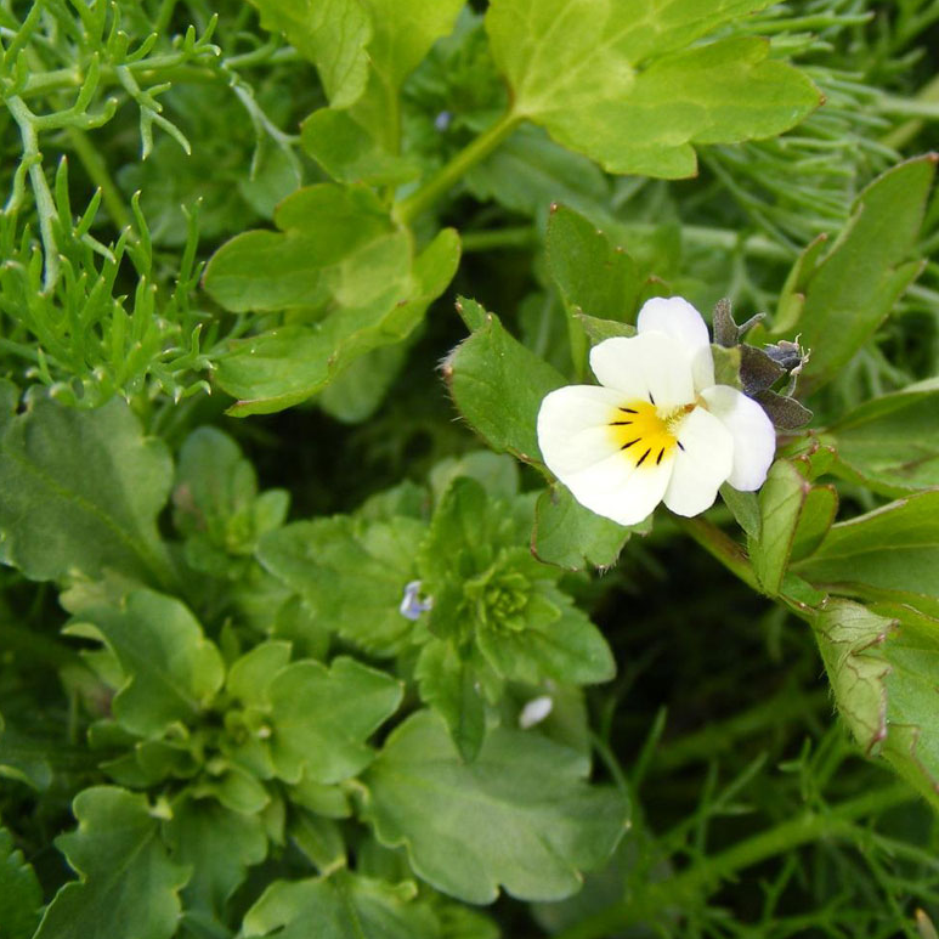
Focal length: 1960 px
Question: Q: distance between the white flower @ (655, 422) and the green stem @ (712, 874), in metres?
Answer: 0.053 metres

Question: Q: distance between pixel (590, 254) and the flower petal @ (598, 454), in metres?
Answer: 0.015 metres

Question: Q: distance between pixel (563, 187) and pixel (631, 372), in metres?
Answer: 0.045 metres

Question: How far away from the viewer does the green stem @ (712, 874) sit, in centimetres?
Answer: 17.0 centimetres

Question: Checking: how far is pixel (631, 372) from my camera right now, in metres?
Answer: 0.133 metres

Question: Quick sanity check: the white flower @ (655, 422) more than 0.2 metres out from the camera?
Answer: nope

